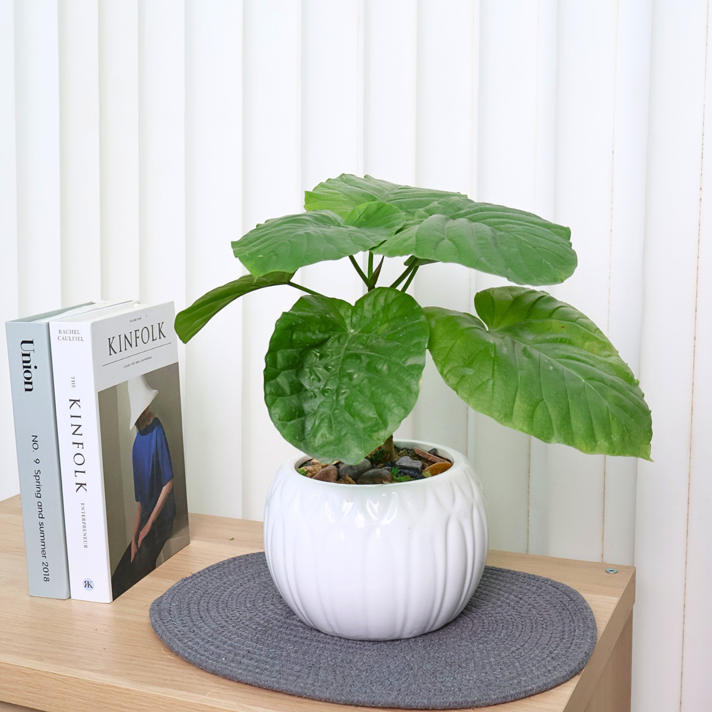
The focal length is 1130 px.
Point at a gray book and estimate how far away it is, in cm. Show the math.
Position in the image: (39, 449)
Endpoints: (33, 316), (46, 596)
Apparent size = √((46 - 33)² + (596 - 316)²) = 280 px
Actual size ≈ 24.2 cm
Distance from the camera = focal length · actual size / apparent size = 1130 · 24.2 / 280 = 97.7 cm
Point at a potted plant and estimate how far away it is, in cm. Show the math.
Position in the image: (375, 385)
Endpoints: (350, 634), (464, 196)
Apparent size = √((464 - 350)² + (634 - 196)²) = 453 px
Actual size ≈ 33.9 cm
Distance from the camera = focal length · actual size / apparent size = 1130 · 33.9 / 453 = 84.6 cm
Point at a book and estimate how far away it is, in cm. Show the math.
Position in the image: (118, 445)
Endpoints: (118, 310), (120, 594)
Apparent size = √((120 - 118)² + (594 - 310)²) = 284 px
Actual size ≈ 24.8 cm
Distance from the camera = focal length · actual size / apparent size = 1130 · 24.8 / 284 = 98.7 cm
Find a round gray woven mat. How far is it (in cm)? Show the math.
Position in the image: (378, 674)
Endpoints: (153, 627), (592, 648)
Apparent size = √((592 - 153)² + (648 - 627)²) = 440 px
Actual size ≈ 34.1 cm
Distance from the camera = focal length · actual size / apparent size = 1130 · 34.1 / 440 = 87.6 cm
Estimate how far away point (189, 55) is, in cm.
120.9
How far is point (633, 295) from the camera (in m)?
1.077
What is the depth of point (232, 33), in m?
1.183
